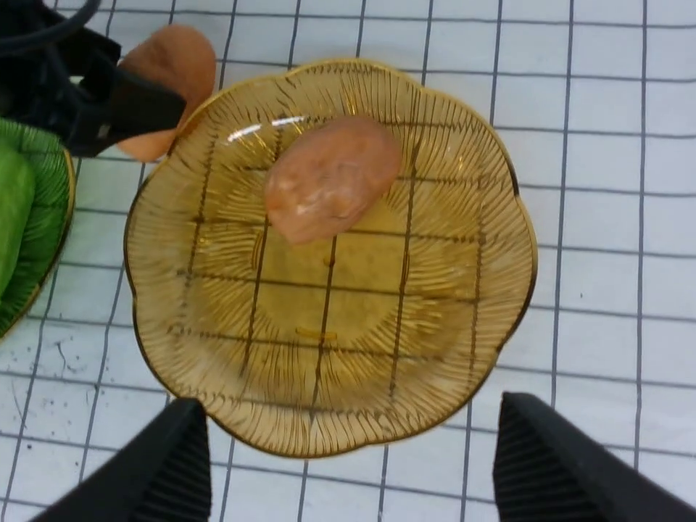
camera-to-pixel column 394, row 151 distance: 15.8 inches
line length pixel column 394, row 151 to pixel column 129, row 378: 8.9 inches
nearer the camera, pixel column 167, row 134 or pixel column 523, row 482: pixel column 523, row 482
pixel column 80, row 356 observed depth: 17.2 inches
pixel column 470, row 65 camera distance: 18.1 inches
